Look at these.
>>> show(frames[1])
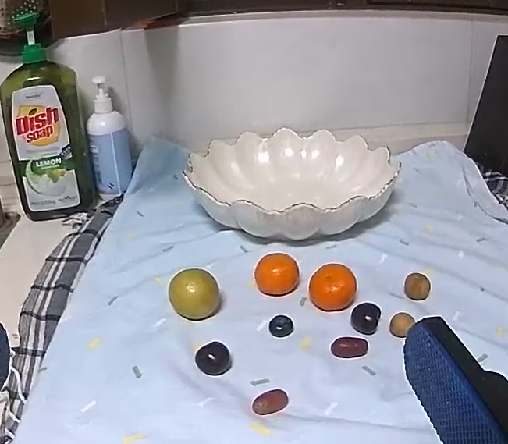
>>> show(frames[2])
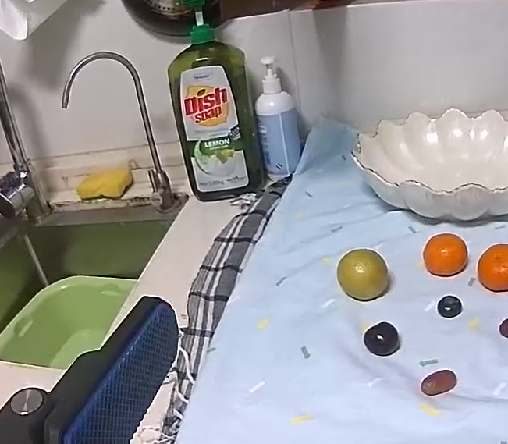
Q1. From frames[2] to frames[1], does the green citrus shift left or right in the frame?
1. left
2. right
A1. 1

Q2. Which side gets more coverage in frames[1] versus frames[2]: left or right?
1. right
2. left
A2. 1

